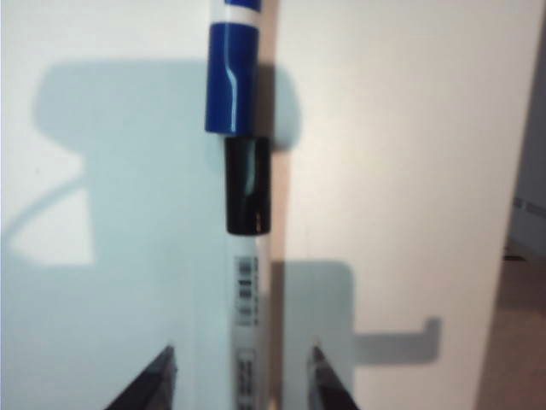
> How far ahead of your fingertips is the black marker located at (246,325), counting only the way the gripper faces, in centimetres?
Around 2.9 centimetres to go.
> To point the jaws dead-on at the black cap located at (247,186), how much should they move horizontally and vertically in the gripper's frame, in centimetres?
You'd move 0.1 centimetres to the left and 2.6 centimetres up.
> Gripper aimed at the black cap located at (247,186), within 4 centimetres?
yes
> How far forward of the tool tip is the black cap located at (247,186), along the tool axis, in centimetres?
4.3 centimetres ahead.
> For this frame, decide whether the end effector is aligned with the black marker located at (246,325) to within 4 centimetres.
yes
